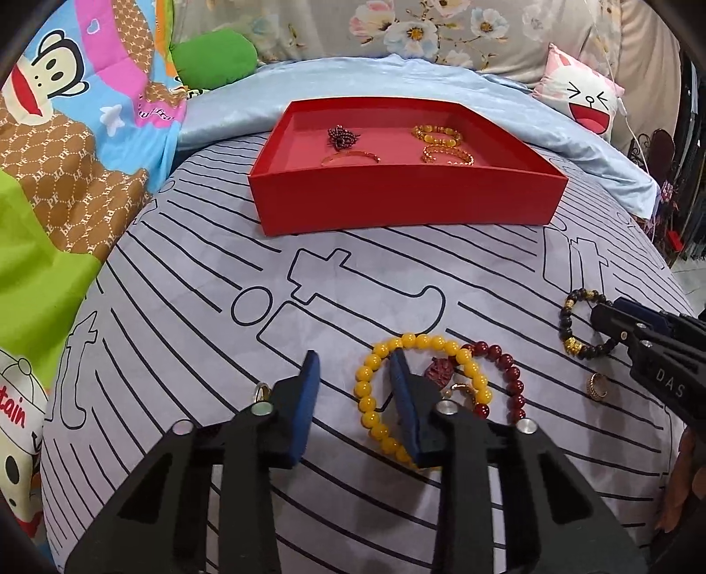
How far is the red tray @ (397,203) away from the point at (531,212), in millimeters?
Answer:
118
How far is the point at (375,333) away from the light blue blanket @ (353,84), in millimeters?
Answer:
515
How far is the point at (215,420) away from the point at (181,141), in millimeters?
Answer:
400
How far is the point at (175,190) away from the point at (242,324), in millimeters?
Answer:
218
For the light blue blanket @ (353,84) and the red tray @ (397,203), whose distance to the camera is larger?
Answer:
light blue blanket
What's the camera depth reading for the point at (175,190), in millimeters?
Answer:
246
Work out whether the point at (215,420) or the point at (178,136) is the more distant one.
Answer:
point at (178,136)
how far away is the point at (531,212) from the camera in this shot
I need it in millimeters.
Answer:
181
